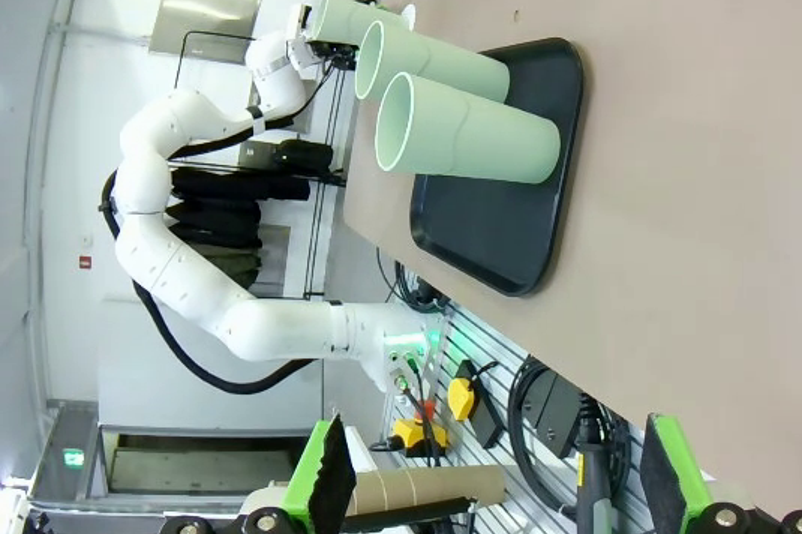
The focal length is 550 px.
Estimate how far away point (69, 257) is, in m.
3.414
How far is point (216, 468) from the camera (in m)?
4.731
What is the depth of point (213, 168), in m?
3.746
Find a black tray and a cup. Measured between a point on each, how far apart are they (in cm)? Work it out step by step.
Black tray: at (490, 228), depth ≈ 61.2 cm
Cup: at (438, 128), depth ≈ 43.2 cm
Offset in the image plane ≈ 8.1 cm
Depth offset = 61.2 − 43.2 = 18.0 cm
Total distance = √(offset in the image plane² + depth offset²) = √(8.1² + 18.0²) = 19.7 cm
